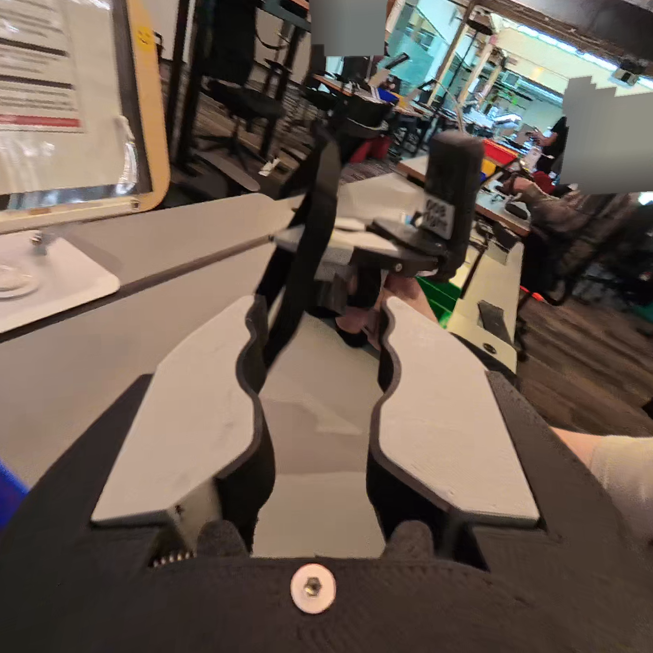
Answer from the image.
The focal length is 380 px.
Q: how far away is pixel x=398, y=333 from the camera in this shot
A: 10.7 centimeters
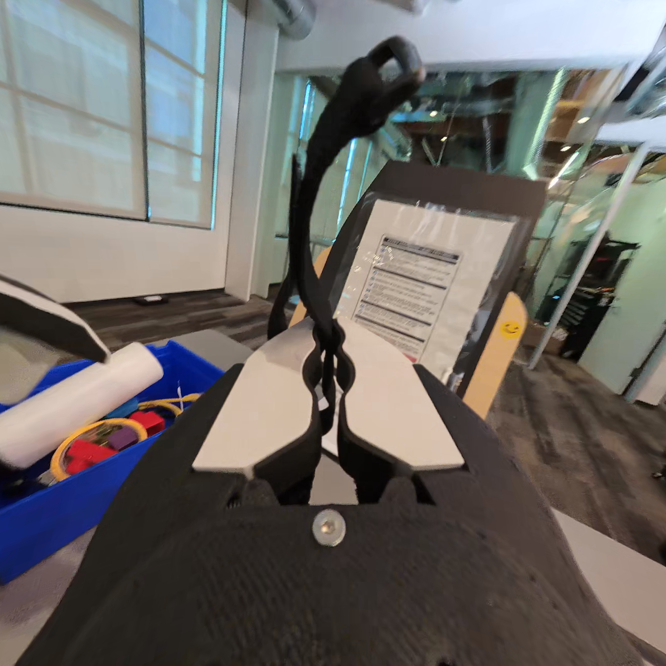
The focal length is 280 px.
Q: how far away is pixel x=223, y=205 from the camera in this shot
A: 325.0 centimeters
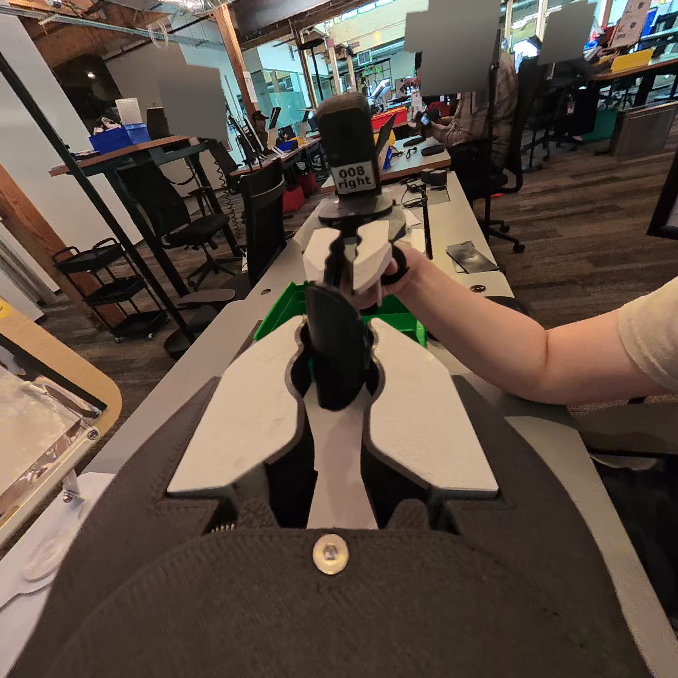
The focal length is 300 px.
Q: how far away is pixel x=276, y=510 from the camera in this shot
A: 38.6 centimeters
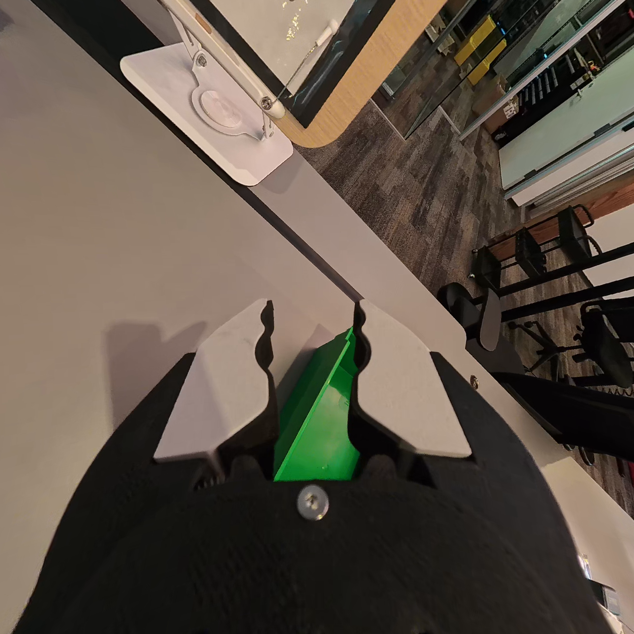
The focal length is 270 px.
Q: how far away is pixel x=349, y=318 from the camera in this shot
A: 45.5 centimeters
